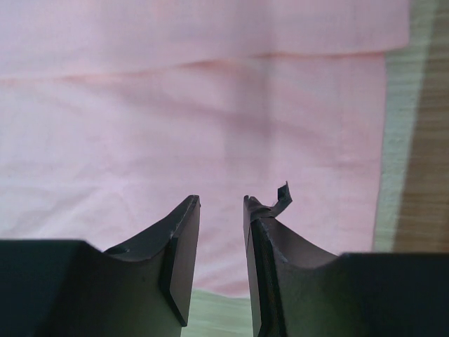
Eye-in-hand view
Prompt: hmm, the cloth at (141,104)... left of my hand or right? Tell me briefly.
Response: Easy: left.

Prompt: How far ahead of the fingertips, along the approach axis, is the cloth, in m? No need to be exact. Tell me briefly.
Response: Around 0.09 meters forward.

